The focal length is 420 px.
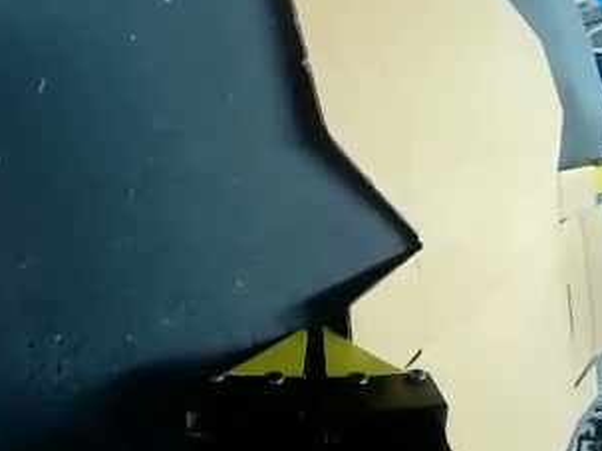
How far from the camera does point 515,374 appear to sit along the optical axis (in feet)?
0.60

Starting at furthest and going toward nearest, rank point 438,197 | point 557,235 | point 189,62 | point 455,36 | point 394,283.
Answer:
point 557,235 > point 455,36 > point 438,197 > point 394,283 > point 189,62

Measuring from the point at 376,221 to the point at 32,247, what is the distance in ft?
0.32

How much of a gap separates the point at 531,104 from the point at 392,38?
0.494 feet

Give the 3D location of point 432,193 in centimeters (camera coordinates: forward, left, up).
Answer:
(14.9, -4.8, 1.1)

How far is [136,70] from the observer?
0.272 feet

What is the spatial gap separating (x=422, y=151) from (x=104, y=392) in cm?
12.7

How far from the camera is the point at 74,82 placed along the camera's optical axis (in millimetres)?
74

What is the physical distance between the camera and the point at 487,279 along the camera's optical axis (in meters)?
0.17

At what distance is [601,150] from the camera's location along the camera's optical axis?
436 mm

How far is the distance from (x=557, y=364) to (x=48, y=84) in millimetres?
299

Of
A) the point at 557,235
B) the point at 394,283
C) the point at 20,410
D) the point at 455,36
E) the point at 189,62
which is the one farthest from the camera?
the point at 557,235

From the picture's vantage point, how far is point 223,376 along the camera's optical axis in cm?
8.2

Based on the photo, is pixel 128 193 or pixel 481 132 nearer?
pixel 128 193

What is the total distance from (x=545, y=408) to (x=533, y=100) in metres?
0.20

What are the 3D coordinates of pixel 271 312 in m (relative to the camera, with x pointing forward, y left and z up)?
(0.101, 0.007, -0.022)

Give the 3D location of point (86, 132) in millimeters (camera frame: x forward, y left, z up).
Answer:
(75, 44, 18)

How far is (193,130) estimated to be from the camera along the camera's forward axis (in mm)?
92

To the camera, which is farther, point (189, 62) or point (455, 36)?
point (455, 36)

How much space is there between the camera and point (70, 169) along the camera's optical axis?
7.3 cm

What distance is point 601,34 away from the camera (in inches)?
116.78

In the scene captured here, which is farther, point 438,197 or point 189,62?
point 438,197

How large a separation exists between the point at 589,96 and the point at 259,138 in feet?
1.72
